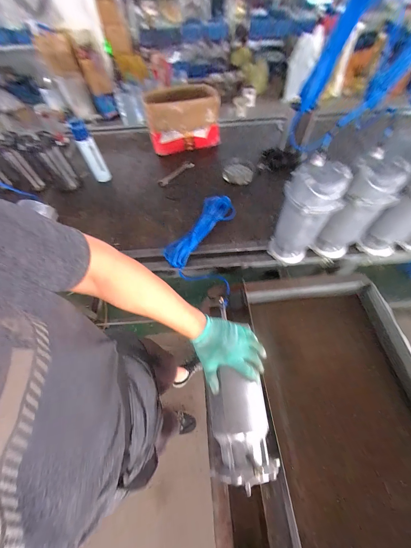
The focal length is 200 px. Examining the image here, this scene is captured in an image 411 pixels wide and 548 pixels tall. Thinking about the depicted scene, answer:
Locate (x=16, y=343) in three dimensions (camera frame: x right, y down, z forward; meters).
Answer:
(-0.162, 0.061, 0.170)

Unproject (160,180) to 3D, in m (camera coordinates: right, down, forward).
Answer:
(-0.215, -0.445, 0.996)

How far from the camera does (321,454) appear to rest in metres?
0.592

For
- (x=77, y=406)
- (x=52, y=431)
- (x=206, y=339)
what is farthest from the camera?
(x=206, y=339)

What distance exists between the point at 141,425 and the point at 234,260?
0.554m

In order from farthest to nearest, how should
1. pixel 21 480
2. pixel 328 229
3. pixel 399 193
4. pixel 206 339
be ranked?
pixel 328 229 → pixel 399 193 → pixel 206 339 → pixel 21 480

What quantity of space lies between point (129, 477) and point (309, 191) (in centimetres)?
69.2

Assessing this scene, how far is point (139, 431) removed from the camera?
350mm

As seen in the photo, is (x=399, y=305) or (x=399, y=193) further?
(x=399, y=305)

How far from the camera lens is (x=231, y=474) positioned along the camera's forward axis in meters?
0.347

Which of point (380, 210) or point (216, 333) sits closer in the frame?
point (216, 333)

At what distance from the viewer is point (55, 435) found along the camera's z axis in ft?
0.629

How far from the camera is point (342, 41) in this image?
614 mm

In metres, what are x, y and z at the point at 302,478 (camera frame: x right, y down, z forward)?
(0.292, 0.618, 0.561)

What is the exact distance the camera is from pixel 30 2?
532 mm

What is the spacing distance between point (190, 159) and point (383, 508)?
4.760ft

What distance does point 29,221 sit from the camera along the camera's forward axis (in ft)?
0.776

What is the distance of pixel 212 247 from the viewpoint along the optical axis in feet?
2.530

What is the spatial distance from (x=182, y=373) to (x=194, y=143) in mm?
1276

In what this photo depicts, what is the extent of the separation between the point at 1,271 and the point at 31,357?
92 mm

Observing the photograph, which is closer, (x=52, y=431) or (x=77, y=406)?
(x=52, y=431)

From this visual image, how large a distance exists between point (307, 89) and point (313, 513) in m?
1.294

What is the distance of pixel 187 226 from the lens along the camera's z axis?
0.857 meters
